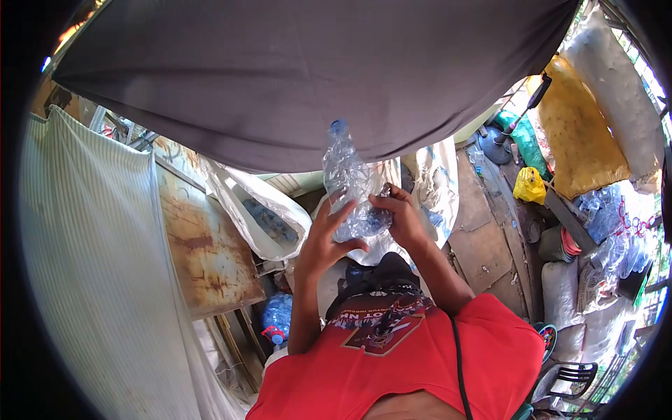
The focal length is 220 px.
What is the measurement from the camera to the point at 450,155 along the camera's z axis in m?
1.04

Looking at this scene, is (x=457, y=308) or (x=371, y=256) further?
(x=371, y=256)

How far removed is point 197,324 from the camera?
664 mm

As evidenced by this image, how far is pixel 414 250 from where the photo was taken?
1.211ft

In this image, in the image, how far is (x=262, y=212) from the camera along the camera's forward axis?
4.008ft

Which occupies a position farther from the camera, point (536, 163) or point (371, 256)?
point (536, 163)

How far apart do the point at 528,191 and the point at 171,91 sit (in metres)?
2.29

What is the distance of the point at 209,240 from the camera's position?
0.87m

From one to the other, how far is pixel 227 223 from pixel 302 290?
1008mm

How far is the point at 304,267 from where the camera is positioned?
13.87 inches

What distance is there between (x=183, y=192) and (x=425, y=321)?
3.357ft

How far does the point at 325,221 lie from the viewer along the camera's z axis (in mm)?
353

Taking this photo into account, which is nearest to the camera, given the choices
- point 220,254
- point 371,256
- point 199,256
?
point 199,256

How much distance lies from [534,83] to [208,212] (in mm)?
2347

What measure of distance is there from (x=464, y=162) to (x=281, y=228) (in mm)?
1471

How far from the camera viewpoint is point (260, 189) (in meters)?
0.92

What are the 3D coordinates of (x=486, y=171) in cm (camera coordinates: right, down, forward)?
(123.0, -22.2, 164.9)

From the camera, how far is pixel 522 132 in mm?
1487

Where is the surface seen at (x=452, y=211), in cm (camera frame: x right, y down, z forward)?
(65.3, 9.8, 127.4)

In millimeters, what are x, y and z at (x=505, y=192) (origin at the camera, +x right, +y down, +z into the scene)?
(1386, -34, 1561)

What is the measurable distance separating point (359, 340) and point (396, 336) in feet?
0.20

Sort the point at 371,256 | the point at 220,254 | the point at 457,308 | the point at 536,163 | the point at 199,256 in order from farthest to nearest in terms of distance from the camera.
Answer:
1. the point at 536,163
2. the point at 371,256
3. the point at 220,254
4. the point at 199,256
5. the point at 457,308

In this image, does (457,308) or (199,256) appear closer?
(457,308)
